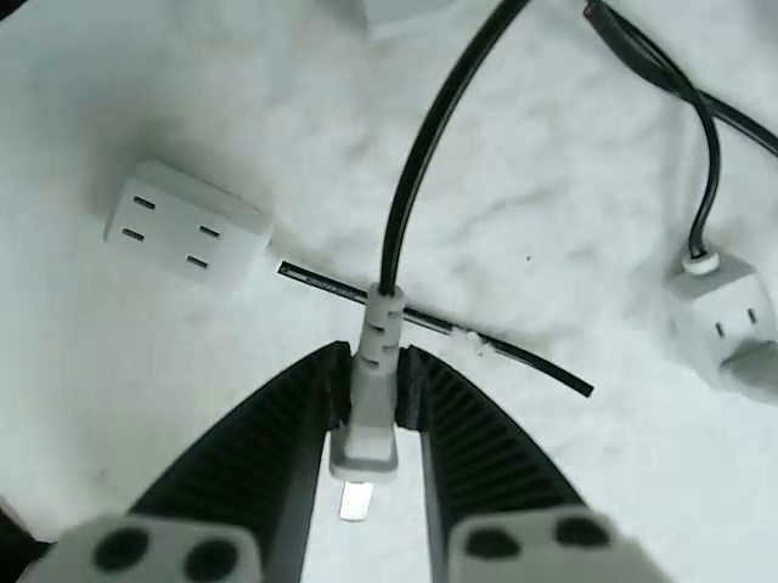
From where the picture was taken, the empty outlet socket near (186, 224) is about 19.3 cm away.
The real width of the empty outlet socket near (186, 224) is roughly 3.3 cm.
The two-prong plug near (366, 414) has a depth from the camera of 12.6 cm.
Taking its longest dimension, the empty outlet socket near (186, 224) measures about 4.8 cm.
